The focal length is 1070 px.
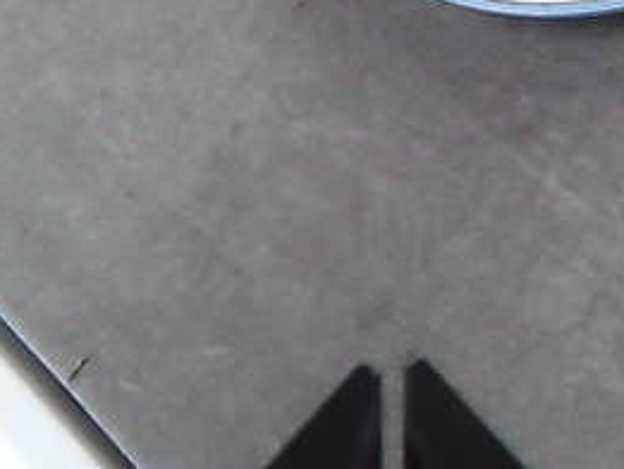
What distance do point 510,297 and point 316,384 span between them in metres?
0.064

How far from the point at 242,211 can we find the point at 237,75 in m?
0.050

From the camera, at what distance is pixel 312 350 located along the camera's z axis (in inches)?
12.95

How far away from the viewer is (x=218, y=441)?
1.096ft

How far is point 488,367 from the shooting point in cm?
30.4

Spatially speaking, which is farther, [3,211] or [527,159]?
[3,211]

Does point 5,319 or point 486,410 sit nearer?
point 486,410

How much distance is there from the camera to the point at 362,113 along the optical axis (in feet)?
1.129

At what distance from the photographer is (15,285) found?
38.2cm

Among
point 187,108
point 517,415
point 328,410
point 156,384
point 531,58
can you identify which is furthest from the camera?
point 187,108

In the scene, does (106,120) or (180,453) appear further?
(106,120)

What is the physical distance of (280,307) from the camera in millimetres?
337

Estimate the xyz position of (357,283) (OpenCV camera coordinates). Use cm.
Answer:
(1.4, 1.5, 32.8)

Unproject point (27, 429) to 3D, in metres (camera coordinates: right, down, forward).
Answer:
(-0.091, 0.062, 0.361)

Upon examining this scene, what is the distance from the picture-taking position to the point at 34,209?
0.389 meters

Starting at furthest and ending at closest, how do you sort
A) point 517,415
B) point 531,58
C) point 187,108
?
point 187,108, point 531,58, point 517,415

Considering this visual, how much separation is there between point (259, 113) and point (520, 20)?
3.62 inches

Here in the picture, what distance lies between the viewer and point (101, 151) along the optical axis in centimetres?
38.3

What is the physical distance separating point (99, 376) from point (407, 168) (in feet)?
0.396

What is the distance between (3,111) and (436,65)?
0.169m

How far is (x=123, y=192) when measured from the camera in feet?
1.229

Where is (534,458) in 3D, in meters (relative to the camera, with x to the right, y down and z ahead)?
(0.060, 0.060, 0.292)

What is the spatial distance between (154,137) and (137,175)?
0.014m
